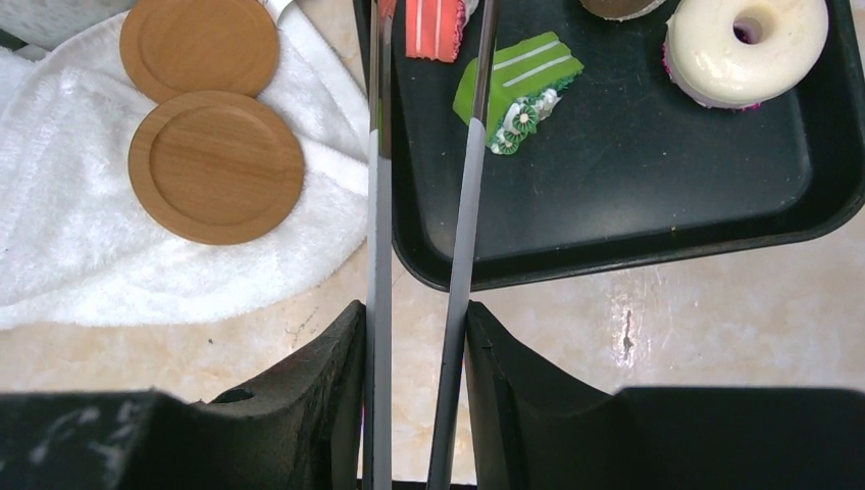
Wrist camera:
With pixel x growing to the right, is the gripper's x-coordinate larger or smaller than the white doughnut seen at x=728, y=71's in the camera image?
Answer:
smaller
Which sideways error, left or right from the camera's view, does the white doughnut have when the gripper is the reference?
Answer:
right
